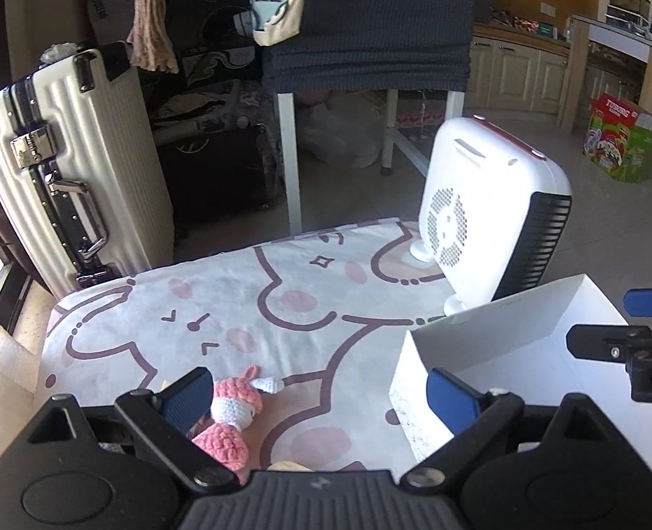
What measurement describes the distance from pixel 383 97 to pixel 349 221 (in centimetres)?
55.2

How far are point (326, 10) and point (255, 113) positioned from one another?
1.570 ft

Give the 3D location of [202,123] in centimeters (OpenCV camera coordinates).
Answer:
(-30.7, -35.9, 81.6)

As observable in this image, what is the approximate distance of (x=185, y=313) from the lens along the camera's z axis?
47.4 cm

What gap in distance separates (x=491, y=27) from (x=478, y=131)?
1.459 meters

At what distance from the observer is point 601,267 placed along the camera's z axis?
0.794 meters

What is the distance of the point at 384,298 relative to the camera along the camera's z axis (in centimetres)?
49.5

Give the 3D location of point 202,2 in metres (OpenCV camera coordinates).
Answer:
(-0.450, -0.994, 1.019)

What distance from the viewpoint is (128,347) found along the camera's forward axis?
0.431 metres

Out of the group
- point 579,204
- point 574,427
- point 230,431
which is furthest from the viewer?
point 579,204

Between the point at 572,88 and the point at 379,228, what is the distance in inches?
74.20

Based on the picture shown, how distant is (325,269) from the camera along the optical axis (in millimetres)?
539

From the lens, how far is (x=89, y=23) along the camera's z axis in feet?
2.508

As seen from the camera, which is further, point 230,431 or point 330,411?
point 330,411

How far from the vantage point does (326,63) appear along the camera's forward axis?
534 millimetres

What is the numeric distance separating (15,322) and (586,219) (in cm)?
161.6

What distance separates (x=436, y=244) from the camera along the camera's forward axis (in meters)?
0.520

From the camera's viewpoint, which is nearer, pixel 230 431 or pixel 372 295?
pixel 230 431

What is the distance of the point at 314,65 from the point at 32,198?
503mm

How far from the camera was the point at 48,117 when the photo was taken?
360 millimetres

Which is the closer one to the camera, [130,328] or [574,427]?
[574,427]

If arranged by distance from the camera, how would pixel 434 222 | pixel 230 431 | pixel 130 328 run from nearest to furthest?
1. pixel 230 431
2. pixel 130 328
3. pixel 434 222

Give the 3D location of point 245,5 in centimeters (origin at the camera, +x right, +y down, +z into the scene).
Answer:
(-28.8, -97.2, 105.3)
